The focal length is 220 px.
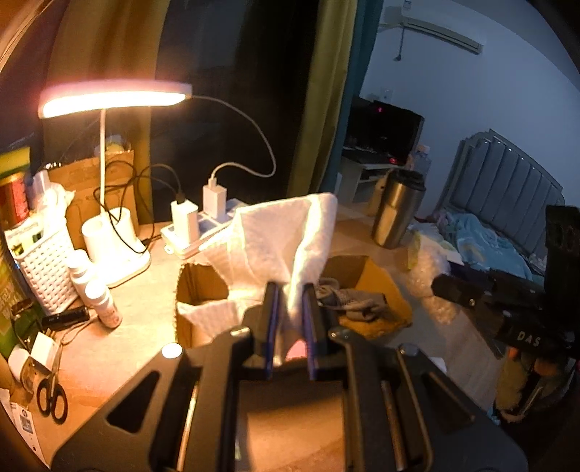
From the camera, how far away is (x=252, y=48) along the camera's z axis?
0.637 metres

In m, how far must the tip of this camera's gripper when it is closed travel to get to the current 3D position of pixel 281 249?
0.026

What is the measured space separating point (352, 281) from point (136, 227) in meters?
0.392

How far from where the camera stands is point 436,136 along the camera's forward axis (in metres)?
1.535

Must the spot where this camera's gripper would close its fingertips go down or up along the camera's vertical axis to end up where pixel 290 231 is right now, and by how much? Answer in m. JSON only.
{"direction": "up", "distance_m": 0.036}

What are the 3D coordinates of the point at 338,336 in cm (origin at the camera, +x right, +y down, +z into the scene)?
(1.9, 3.9, 7.7)

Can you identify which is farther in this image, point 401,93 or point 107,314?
point 401,93

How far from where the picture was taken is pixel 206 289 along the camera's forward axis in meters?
0.263

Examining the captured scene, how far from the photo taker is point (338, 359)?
6.8cm

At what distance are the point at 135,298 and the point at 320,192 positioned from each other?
3.269ft

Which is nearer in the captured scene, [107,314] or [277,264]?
[277,264]

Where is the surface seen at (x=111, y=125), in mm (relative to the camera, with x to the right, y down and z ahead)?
(-330, -203, 278)

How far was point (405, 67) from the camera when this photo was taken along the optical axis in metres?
1.380

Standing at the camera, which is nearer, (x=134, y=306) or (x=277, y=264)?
(x=277, y=264)

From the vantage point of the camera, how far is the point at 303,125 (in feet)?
2.759

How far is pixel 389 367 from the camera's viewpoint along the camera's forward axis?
0.062 metres

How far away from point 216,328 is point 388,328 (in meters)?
0.195

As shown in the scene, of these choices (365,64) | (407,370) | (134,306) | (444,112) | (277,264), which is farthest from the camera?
(444,112)

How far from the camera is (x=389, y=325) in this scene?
0.228 metres

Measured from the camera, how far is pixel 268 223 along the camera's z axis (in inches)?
5.30

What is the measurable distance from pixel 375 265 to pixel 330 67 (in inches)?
32.65

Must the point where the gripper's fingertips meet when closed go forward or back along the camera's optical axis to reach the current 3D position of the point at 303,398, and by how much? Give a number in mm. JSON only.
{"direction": "forward", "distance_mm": 61}

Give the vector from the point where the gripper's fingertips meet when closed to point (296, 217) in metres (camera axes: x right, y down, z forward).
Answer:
(0.006, -0.046, 0.015)

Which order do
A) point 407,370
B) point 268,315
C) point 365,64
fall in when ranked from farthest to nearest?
point 365,64 → point 268,315 → point 407,370

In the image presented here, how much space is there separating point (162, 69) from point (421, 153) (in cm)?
77.0

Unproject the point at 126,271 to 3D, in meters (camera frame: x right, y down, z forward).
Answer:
(-0.245, 0.056, 0.268)

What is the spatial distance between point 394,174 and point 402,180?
0.073ft
